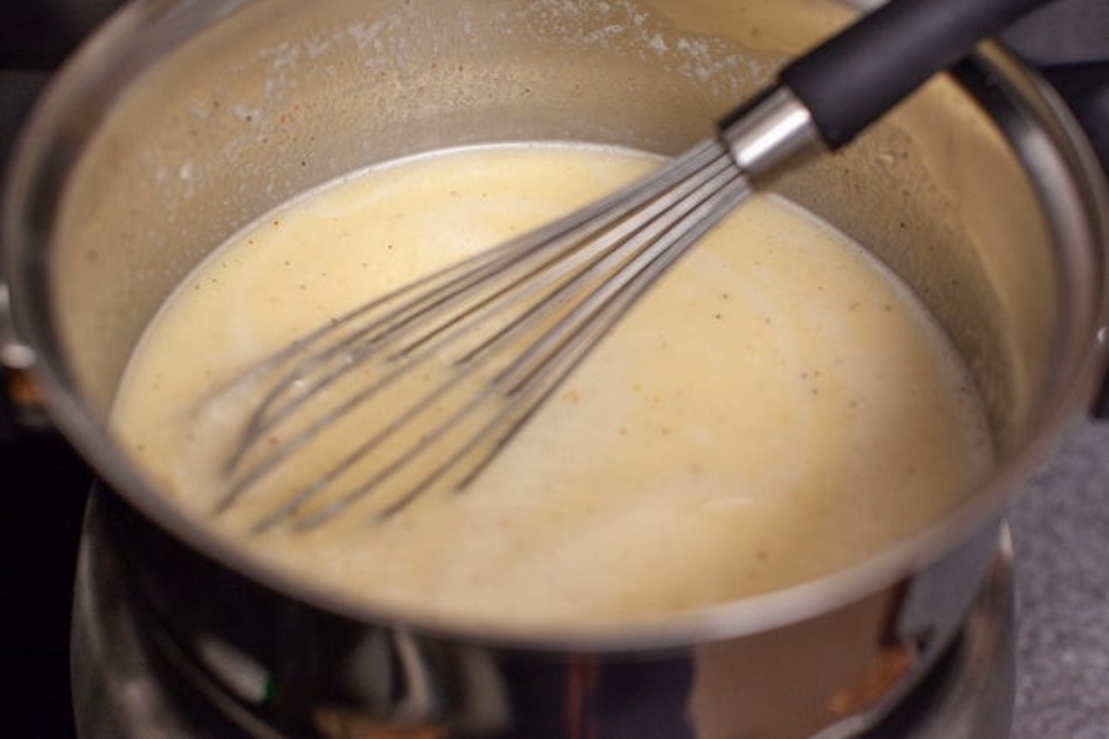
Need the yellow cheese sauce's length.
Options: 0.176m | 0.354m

0.176m

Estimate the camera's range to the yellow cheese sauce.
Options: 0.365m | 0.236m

0.365m

